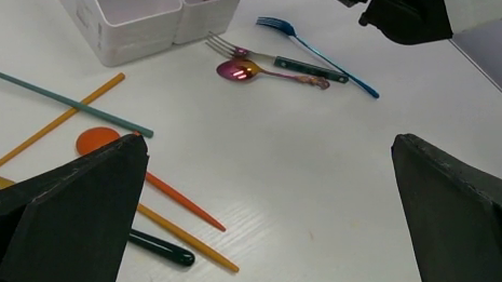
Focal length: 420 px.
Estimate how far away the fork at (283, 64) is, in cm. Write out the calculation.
Real size ~ 20.3 cm
Endpoints: (207, 41), (343, 83)
Apparent size = sqrt((343 - 207)**2 + (83 - 41)**2) = 142 px
Distance = focal length * real size / apparent size = 420 * 20.3 / 142 = 60.0 cm
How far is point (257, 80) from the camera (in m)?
0.560
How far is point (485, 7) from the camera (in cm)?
35.7
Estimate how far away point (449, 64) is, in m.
0.753
